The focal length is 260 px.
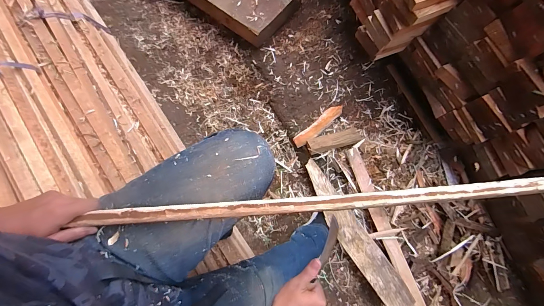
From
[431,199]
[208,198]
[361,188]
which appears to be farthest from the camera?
[361,188]

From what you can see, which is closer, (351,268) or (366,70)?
(351,268)

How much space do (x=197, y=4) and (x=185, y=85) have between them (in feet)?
1.43

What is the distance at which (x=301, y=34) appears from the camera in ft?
4.10

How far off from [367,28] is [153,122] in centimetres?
81.6

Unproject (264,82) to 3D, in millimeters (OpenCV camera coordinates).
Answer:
(-33, -323, 1217)

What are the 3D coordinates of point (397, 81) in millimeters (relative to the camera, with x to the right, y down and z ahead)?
(558, -318, 1171)

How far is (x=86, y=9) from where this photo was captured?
1081mm

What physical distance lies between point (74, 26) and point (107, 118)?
1.337 ft

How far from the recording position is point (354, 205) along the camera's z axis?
0.36 metres

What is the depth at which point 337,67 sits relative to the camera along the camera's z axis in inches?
47.40

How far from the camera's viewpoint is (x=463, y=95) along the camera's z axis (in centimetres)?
81.9

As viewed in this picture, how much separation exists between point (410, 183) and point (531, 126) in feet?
1.34

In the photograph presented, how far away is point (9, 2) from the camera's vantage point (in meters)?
0.85

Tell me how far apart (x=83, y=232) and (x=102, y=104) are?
22.61 inches

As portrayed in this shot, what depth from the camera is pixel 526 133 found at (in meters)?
0.71

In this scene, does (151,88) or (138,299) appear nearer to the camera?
(138,299)

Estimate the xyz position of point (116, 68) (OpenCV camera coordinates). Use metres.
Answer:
(-0.549, -0.298, 0.933)

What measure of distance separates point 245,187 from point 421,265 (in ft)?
3.11

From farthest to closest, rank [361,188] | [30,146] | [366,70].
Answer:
[366,70]
[361,188]
[30,146]

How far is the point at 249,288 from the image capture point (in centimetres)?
60.1

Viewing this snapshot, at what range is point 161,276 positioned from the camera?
0.43 m

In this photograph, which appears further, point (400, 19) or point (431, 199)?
point (400, 19)
